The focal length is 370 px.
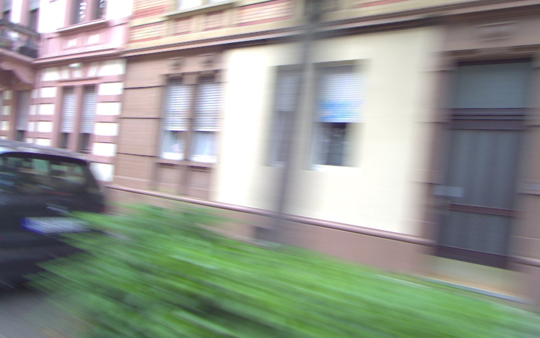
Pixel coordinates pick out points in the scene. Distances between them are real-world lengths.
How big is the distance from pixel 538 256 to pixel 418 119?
2485 mm

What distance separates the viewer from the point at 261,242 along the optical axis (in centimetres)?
725

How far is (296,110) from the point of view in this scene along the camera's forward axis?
8.90 ft

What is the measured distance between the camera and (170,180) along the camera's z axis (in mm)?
8898

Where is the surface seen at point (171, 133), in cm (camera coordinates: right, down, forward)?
(-246, -84, 936)

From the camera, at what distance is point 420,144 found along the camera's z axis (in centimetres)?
572

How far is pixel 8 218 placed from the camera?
3503 millimetres

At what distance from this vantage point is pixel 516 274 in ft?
16.4

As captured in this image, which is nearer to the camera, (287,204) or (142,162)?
(287,204)

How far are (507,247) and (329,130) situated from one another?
3505 millimetres

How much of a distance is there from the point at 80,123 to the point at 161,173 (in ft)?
12.5

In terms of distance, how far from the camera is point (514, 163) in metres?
5.21

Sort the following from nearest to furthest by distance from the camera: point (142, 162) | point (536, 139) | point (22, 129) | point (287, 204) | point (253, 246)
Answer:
point (287, 204) → point (536, 139) → point (253, 246) → point (142, 162) → point (22, 129)

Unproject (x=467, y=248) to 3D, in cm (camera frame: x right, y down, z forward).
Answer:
(301, 115, 541)

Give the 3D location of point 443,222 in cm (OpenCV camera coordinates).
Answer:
(272, 81, 564)

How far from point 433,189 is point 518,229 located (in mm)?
1255

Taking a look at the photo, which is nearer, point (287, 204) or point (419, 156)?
point (287, 204)

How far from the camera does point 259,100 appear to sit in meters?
7.54

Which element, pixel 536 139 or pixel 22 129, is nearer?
pixel 536 139

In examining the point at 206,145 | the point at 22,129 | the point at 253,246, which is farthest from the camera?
the point at 22,129

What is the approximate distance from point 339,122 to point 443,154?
186 cm

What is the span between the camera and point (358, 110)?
20.8 ft

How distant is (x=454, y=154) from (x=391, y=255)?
1.80 m
